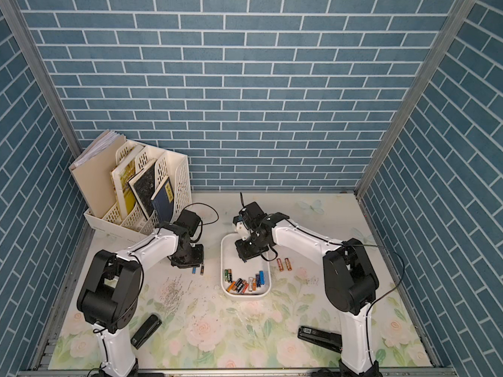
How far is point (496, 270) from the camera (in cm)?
66.2
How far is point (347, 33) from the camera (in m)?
0.794
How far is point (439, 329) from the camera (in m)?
0.833
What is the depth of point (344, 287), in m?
0.541
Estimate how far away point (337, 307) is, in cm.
57.3
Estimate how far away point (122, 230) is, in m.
1.003
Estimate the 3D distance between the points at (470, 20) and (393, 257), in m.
0.760
